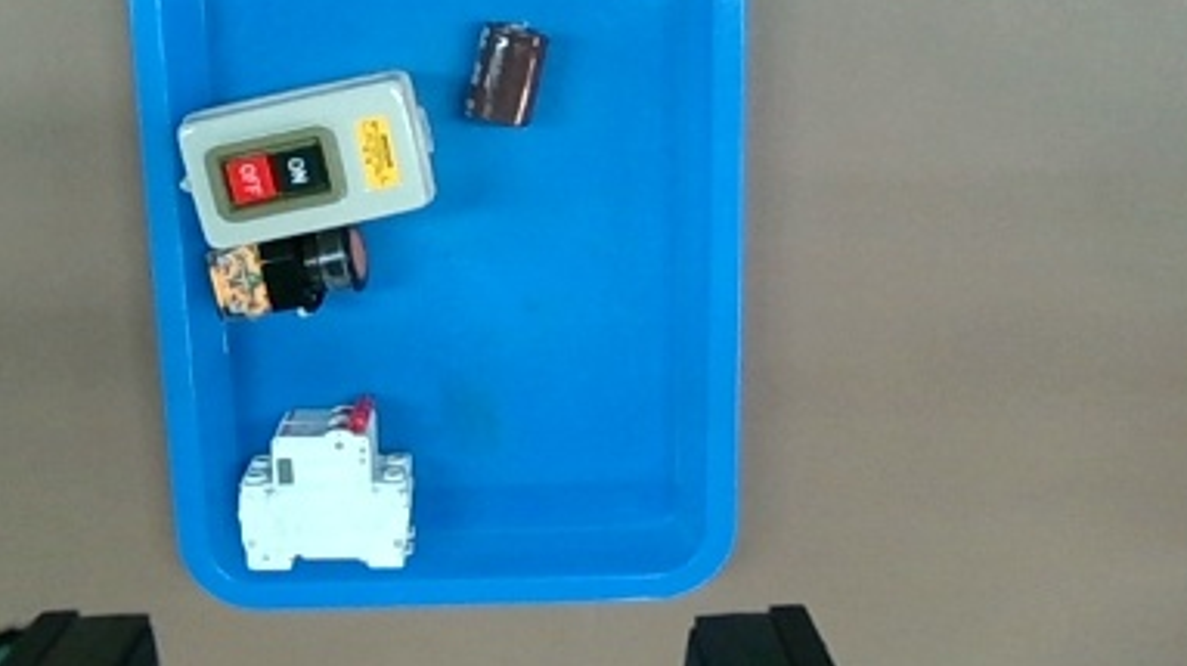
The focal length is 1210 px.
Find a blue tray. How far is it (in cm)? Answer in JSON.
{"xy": [540, 333], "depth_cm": 57.7}
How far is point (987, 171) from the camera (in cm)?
56.2
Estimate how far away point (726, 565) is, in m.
0.605
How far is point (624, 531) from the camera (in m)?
0.592
